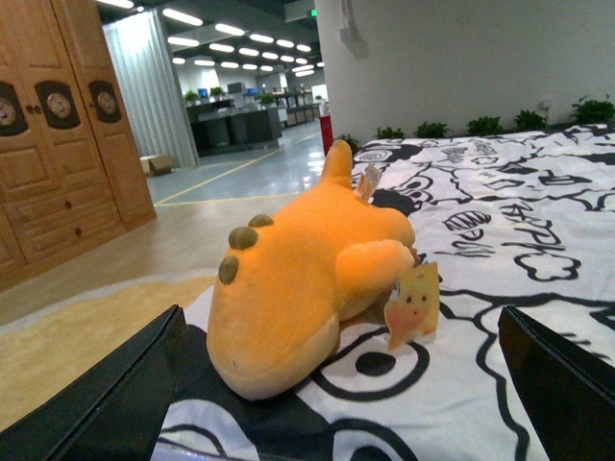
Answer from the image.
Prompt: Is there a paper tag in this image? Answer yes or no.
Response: yes

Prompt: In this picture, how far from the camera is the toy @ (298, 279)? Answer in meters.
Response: 0.279 m

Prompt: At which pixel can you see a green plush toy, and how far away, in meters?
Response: green plush toy not found

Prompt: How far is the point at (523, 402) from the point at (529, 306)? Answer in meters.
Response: 0.294 m

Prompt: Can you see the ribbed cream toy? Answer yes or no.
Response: no

